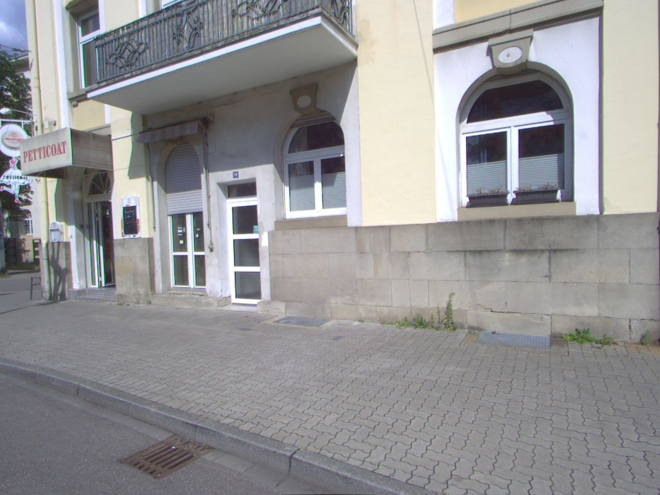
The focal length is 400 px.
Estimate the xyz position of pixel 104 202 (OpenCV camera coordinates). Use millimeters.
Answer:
(-6186, -1184, 11056)

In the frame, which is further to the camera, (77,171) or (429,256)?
(77,171)

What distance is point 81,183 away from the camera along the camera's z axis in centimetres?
1077

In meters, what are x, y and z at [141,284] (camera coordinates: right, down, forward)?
(-4.32, 0.81, 9.22)

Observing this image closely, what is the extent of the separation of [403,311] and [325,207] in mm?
2404

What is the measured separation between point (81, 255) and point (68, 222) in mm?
908

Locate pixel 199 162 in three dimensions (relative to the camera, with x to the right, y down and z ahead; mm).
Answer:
(-2839, -1774, 8768)

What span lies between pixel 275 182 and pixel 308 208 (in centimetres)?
77

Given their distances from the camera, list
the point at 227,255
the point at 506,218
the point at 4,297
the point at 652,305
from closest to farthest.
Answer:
the point at 652,305
the point at 506,218
the point at 227,255
the point at 4,297

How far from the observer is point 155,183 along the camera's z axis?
358 inches

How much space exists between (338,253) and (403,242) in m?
1.13

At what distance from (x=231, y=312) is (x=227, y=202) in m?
2.23

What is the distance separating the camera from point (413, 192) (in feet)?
20.4

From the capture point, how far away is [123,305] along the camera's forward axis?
8982mm

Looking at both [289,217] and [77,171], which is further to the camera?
[77,171]

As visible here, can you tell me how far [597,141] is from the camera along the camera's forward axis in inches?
205

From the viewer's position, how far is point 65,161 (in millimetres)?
8905

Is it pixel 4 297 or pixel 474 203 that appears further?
pixel 4 297

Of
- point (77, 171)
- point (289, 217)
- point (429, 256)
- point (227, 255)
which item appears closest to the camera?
point (429, 256)

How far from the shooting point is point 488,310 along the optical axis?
18.8 feet

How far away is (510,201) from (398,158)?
69.6 inches

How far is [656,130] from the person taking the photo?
4848mm

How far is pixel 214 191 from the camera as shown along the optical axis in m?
8.24
